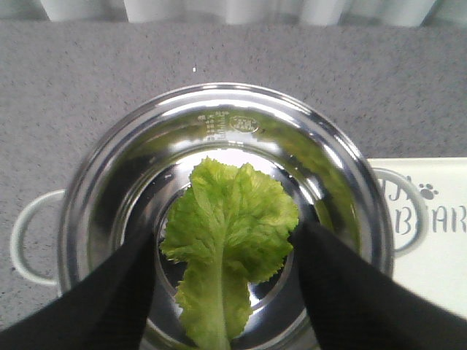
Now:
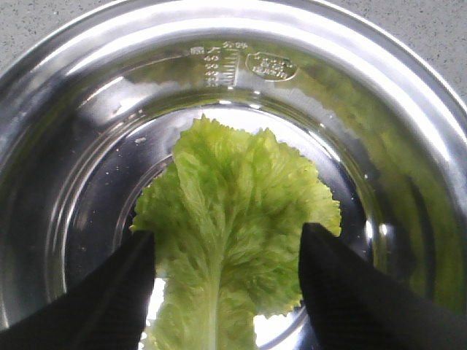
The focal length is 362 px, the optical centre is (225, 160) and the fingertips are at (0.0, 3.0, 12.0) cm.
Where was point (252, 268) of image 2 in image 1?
[244, 249]
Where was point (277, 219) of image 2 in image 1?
[258, 216]
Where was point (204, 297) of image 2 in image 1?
[213, 266]
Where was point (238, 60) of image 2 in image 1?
[225, 122]
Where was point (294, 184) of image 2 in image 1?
[268, 196]
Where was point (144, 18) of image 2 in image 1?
[171, 103]
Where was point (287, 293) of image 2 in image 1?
[268, 266]
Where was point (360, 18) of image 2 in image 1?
[286, 96]
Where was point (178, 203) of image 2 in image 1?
[194, 212]
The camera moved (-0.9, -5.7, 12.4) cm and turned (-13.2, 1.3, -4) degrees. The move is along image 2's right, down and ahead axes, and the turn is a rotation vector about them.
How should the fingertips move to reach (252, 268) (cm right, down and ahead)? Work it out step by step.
Same point in image 1: (244, 249)
Lens distortion: small
With the camera's turn undone = (244, 249) rotated by (13.2, -1.3, 4) degrees = (232, 165)
Parallax in y = 165 - 268 = -103 px
Pixels from centre = 165 - 160 = 5 px
Depth = (focal length × move down - pixels from centre × move ahead) / parallax = (362 × (-5.7) - 5 × 12.4) / (-103) = (-2063.4 - 62) / (-103) = -2125.4 / (-103) = 20.6 cm
Right of the camera = (x - centre x) × depth / focal length = (252 - 225) × 20.6 / 362 = 1.5 cm
Down from the camera = (y - centre y) × depth / focal length = (268 - 160) × 20.6 / 362 = 6.1 cm
Offset = (right, down, depth) - fingertips = (1.5, 6.1, 20.6) - (0.0, 3.0, 12.0) = (1.5, 3.1, 8.6) cm
Would closing now pinch that exact spot? no
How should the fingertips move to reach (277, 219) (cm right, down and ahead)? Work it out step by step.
Same point in image 1: (258, 216)
Lens distortion: small
With the camera's turn undone = (258, 216) rotated by (13.2, -1.3, 4) degrees = (248, 134)
Parallax in y = 134 - 219 = -85 px
Pixels from centre = 134 - 160 = -26 px
Depth = (focal length × move down - pixels from centre × move ahead) / parallax = (362 × (-5.7) - (-26) × 12.4) / (-85) = (-2063.4 - (-322.4)) / (-85) = -1741 / (-85) = 20.5 cm
Right of the camera = (x - centre x) × depth / focal length = (277 - 225) × 20.5 / 362 = 2.9 cm
Down from the camera = (y - centre y) × depth / focal length = (219 - 160) × 20.5 / 362 = 3.3 cm
Offset = (right, down, depth) - fingertips = (2.9, 3.3, 20.5) - (0.0, 3.0, 12.0) = (2.9, 0.3, 8.5) cm
Would closing now pinch that exact spot? no
